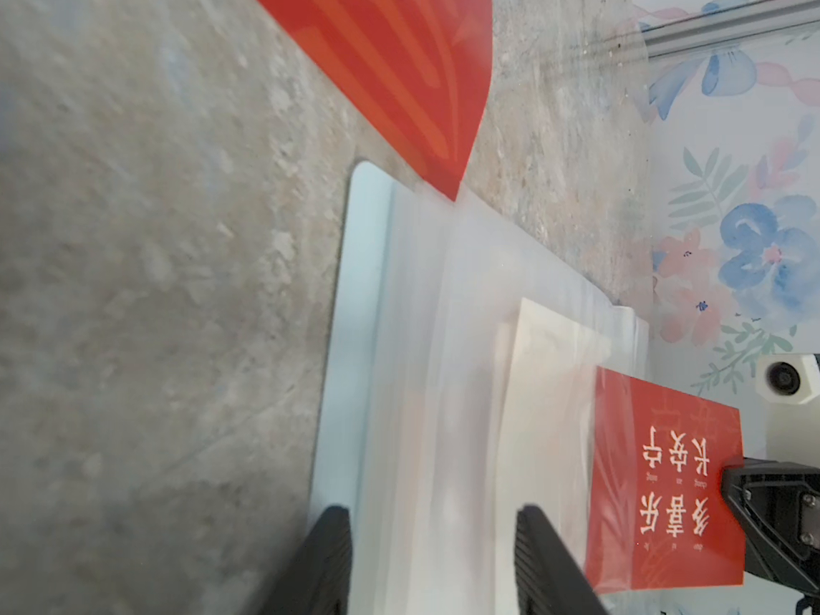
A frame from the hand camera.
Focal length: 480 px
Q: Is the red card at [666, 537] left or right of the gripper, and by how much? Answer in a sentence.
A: The TCP must translate sideways to align with the red card at [666, 537], by 123 mm to the right.
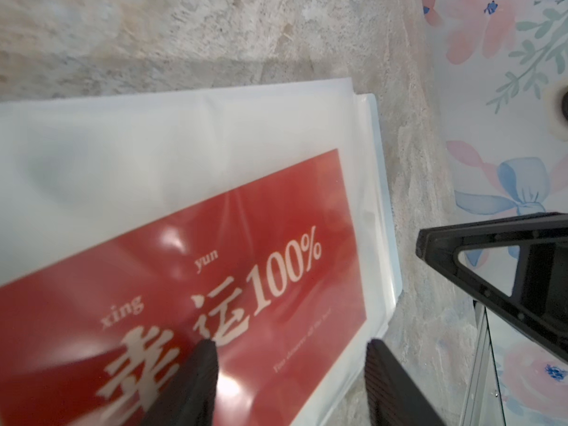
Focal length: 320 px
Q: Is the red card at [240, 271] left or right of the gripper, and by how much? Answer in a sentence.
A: The TCP must translate sideways to align with the red card at [240, 271], by 18 mm to the left.
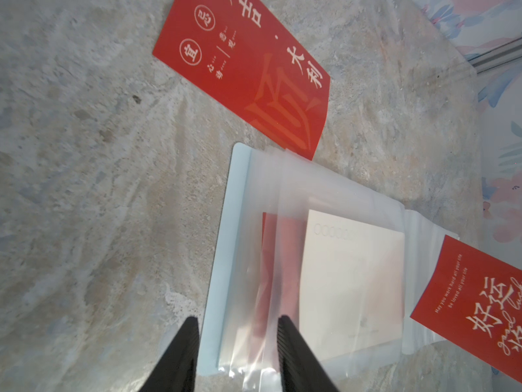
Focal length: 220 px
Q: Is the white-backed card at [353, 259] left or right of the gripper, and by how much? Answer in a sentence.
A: The TCP must translate sideways to align with the white-backed card at [353, 259], by 91 mm to the right.
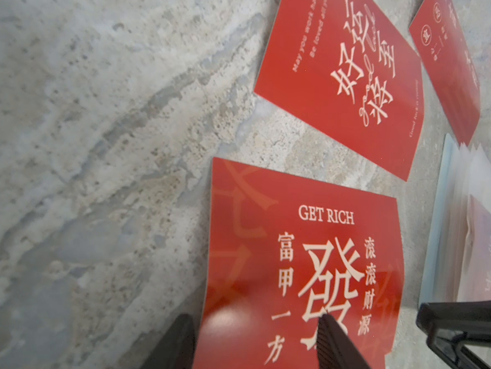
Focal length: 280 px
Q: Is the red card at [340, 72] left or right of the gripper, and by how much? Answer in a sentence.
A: The TCP must translate sideways to align with the red card at [340, 72], by 44 mm to the right.
